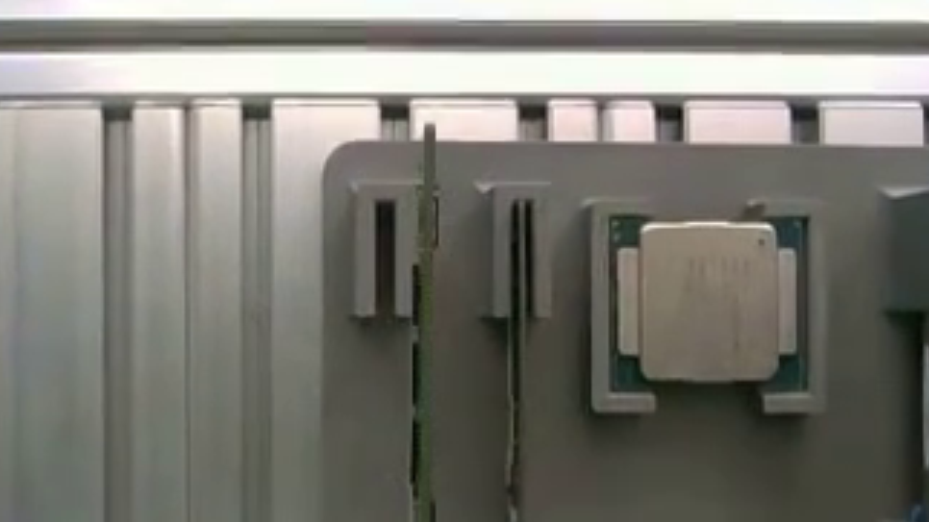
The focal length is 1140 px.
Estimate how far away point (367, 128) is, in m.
0.327
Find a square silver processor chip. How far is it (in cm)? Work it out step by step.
Position in the image: (708, 272)
Opposite edges: (709, 223), (709, 382)
Size in pixels = 382 - 223 = 159 px
Actual size ≈ 4.3 cm
Distance = focal length * actual size / size in pixels = 1140 * 4.3 / 159 = 30.8 cm
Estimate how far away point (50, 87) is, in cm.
32.5
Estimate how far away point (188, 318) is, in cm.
32.5
